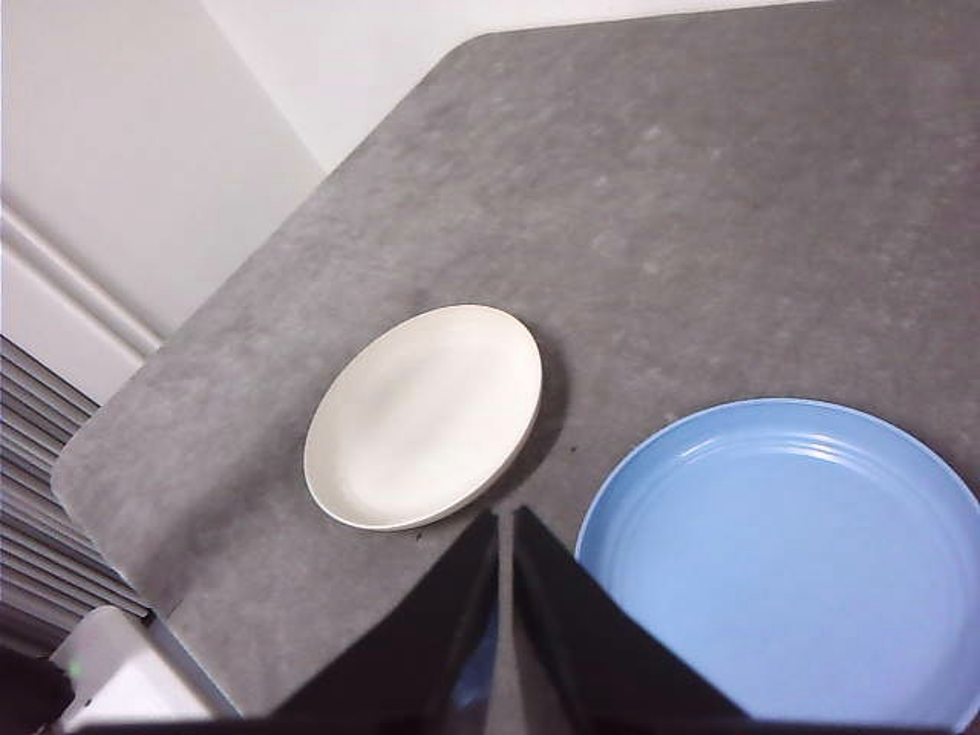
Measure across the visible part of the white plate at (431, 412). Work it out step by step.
True size ≈ 19.4 cm
Edge pixels: (330, 513), (519, 323)
Size in pixels = √((519 - 330)² + (513 - 323)²) = 268 px
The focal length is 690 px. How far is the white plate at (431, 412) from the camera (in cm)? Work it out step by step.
Distance from the camera = focal length · true size / size in pixels = 690 · 19.4 / 268 = 49.9 cm
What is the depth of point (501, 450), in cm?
46.8
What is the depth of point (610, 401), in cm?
47.0
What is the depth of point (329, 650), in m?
0.444
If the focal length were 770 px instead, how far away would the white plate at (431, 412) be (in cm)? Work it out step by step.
Distance from the camera = focal length · true size / size in pixels = 770 · 19.4 / 268 = 55.7 cm
